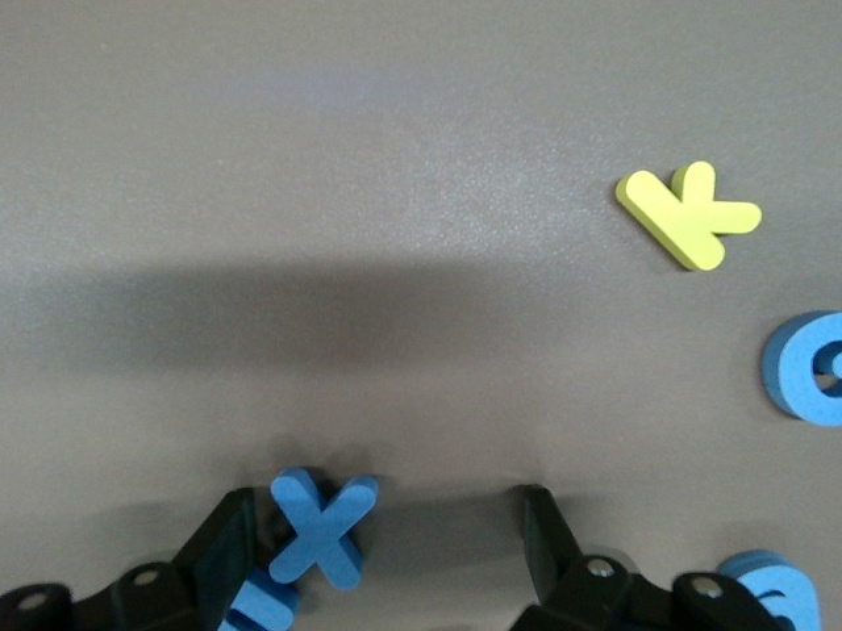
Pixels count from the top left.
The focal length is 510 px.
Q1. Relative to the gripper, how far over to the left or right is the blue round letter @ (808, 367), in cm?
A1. 11.4 cm right

